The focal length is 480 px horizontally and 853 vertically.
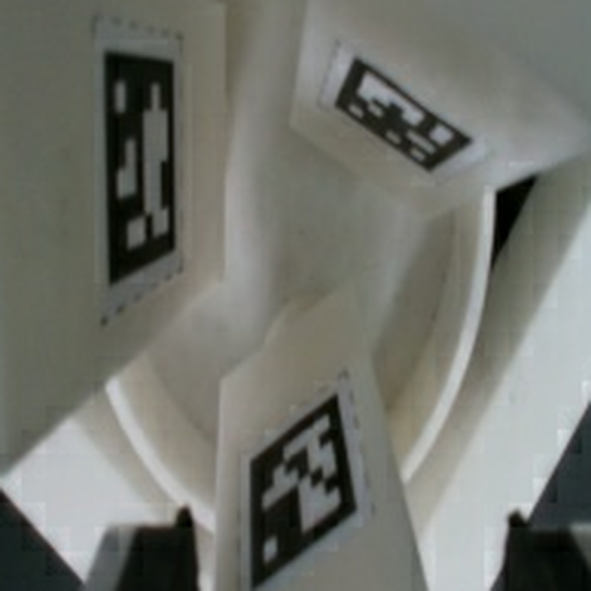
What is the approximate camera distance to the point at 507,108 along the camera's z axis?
0.059m

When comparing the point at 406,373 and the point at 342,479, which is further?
the point at 406,373

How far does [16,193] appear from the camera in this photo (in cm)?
5.9

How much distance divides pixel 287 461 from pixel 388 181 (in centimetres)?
4.3

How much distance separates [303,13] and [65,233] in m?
0.082

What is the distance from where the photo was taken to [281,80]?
0.133 meters

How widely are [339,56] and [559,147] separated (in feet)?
0.104

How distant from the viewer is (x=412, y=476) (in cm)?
13.1

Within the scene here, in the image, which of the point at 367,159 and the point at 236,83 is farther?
the point at 236,83

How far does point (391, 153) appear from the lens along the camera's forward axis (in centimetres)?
9.4

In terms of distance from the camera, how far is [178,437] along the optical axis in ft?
0.439

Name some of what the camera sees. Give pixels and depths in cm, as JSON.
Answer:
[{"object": "seat drum", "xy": [461, 348], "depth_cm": 11.8}]

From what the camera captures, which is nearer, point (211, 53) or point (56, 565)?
point (211, 53)

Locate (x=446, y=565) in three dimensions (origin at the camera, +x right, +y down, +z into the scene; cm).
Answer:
(4.0, 4.0, 12.6)

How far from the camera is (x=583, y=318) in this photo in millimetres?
116

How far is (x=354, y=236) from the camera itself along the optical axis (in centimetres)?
13.7

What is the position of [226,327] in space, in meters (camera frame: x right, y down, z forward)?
(-0.020, 0.005, 0.141)

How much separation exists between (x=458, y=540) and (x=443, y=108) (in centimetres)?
8.0
